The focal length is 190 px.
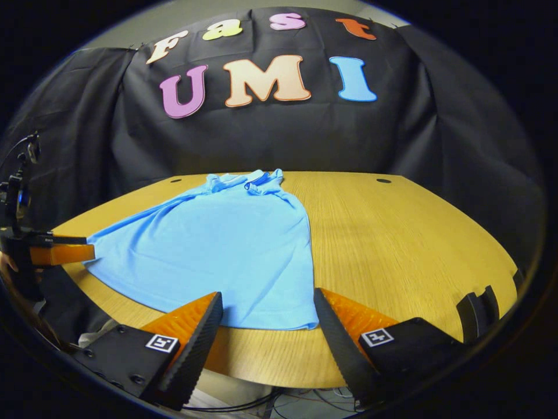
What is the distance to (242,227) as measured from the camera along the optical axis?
0.292m

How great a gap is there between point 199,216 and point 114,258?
0.612ft

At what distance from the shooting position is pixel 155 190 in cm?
58.8

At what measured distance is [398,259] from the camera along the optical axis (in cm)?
18.8

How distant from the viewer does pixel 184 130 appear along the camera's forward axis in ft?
2.452

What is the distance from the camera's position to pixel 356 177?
657mm

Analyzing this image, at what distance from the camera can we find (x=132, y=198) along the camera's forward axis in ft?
1.635

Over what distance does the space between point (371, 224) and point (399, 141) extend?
26.43 inches

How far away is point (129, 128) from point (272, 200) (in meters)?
1.065

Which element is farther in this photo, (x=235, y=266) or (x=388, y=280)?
(x=235, y=266)

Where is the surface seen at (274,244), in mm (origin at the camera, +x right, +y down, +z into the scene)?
(-5, 52, 242)

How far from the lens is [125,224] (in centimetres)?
29.1

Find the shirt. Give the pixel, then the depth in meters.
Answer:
(224,244), 0.243 meters

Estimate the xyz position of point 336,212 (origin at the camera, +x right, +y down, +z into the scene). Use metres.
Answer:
(0.109, 0.006, 0.339)

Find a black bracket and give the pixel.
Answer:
(477, 305)

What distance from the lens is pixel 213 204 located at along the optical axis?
15.70 inches

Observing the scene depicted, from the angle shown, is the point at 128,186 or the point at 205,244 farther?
the point at 128,186

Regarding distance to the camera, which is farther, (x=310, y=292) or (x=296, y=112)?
(x=296, y=112)

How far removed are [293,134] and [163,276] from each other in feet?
2.426
